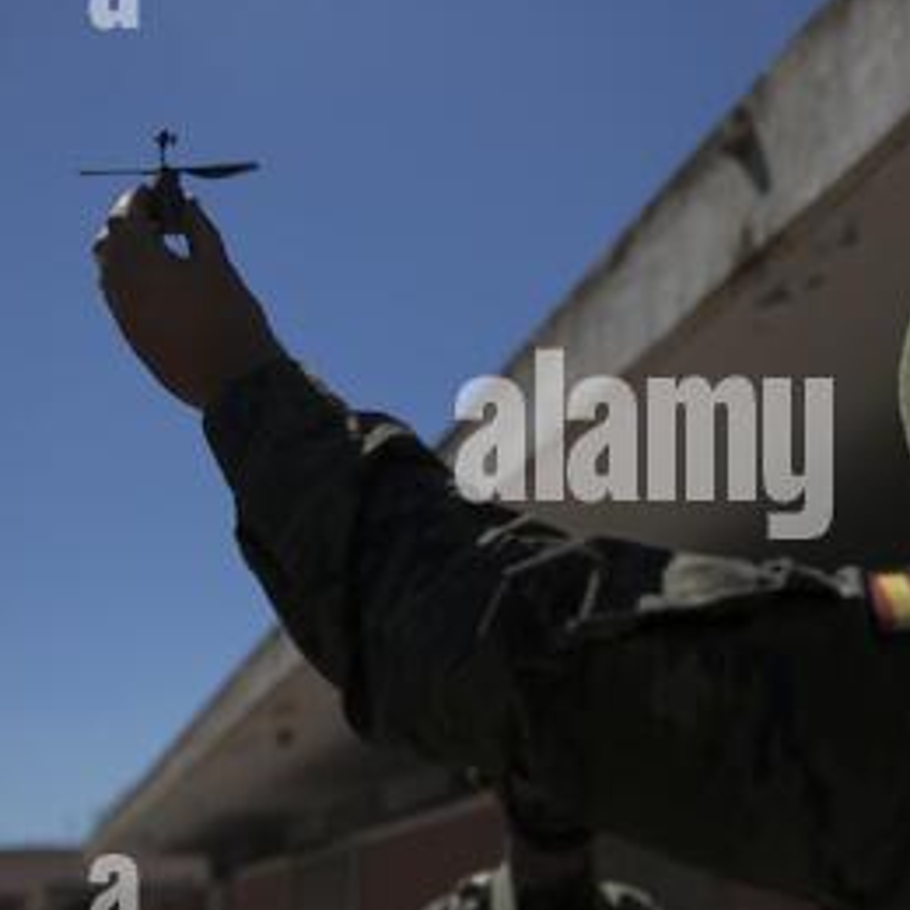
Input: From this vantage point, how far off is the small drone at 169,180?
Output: 1.46 m.
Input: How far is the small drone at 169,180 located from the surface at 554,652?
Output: 0.45 m.
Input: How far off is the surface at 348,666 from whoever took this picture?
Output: 1.27 m.
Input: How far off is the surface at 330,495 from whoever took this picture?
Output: 1.29 m.
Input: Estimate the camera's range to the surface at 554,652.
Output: 1.21 m.
